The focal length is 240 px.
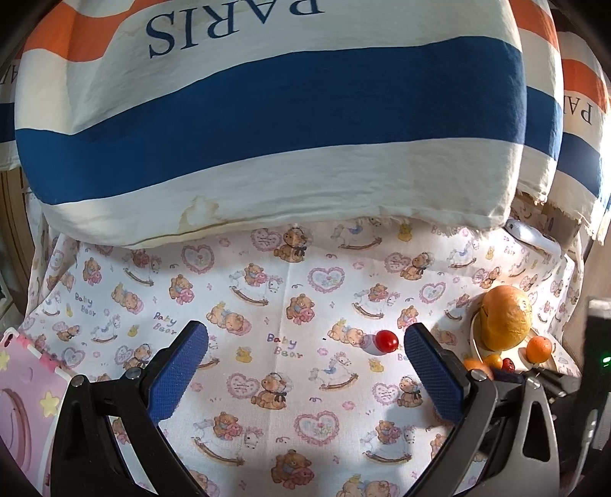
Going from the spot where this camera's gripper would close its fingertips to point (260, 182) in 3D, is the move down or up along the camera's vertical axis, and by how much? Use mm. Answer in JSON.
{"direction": "up", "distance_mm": 77}

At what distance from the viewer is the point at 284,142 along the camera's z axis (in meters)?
0.123

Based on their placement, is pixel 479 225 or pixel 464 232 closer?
pixel 479 225

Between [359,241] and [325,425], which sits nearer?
[325,425]

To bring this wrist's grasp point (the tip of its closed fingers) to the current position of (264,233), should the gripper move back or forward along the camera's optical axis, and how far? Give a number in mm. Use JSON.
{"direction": "forward", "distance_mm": 79}

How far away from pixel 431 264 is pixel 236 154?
0.214m

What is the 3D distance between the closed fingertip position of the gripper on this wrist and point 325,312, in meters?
0.123

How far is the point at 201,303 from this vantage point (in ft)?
0.761

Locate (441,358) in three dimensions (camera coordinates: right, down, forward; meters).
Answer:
(0.054, 0.040, 0.073)

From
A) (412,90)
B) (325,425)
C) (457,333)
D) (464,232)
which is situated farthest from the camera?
(457,333)

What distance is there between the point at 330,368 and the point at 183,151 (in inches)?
8.52

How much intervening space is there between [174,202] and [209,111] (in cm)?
6.1

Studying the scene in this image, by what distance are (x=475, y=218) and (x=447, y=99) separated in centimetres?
6.5

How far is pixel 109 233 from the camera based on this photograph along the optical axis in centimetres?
12.3

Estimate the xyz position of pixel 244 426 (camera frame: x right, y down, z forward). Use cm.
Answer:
(-4.6, 13.2, 14.1)

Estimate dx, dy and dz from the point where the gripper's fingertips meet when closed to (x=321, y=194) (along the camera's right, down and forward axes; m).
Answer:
(0.010, -0.070, 0.002)

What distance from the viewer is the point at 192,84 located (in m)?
0.108

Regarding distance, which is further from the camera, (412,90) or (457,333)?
(457,333)

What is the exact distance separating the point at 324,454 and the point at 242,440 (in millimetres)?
62

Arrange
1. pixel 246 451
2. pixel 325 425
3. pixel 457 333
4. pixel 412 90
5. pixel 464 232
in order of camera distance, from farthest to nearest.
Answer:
pixel 457 333 → pixel 464 232 → pixel 325 425 → pixel 246 451 → pixel 412 90

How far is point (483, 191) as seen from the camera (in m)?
0.090

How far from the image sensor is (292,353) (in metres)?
0.215

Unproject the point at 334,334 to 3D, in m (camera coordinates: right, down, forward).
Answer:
(0.033, 0.085, 0.242)

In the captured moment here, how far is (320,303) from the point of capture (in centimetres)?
24.6

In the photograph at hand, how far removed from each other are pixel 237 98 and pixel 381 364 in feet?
0.846

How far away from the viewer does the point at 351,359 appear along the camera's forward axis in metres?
0.216

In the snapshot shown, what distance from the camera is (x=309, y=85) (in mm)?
108
